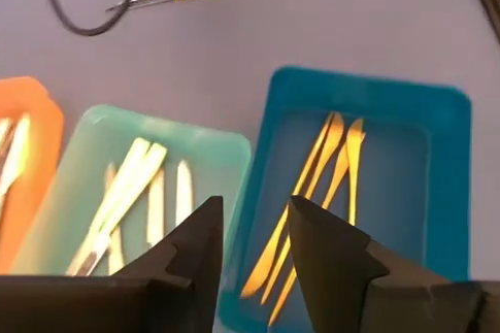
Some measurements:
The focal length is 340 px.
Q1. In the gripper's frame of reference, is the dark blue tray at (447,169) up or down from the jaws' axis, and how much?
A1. Down: 6.9 centimetres.

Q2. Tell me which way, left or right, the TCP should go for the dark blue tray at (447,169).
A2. Right.

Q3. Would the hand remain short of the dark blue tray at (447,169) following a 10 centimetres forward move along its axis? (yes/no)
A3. Yes.

